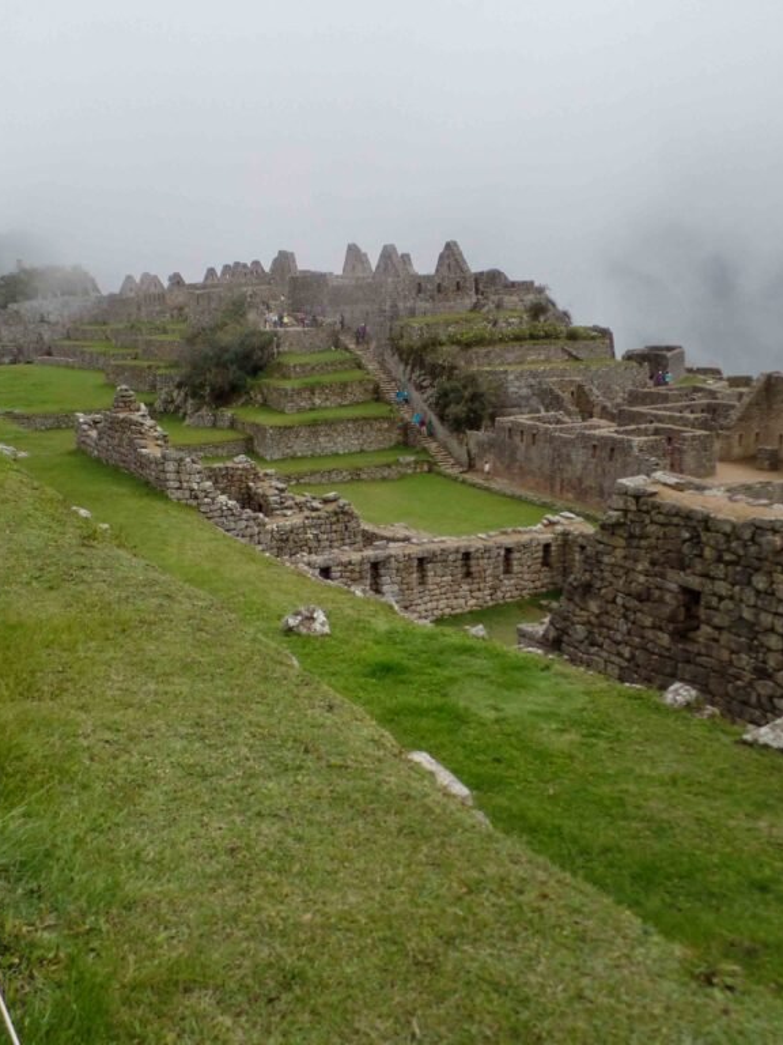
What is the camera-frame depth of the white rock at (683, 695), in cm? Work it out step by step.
Edge pixels: (661, 696), (700, 695)
Physical size across the line of sight ~ 31.8 cm
Size in pixels = sqrt((700 - 661)**2 + (696 - 695)**2) = 39 px
Focal length ~ 870 px
Depth = focal length * physical size / size in pixels = 870 * 31.8 / 39 = 709.4 cm
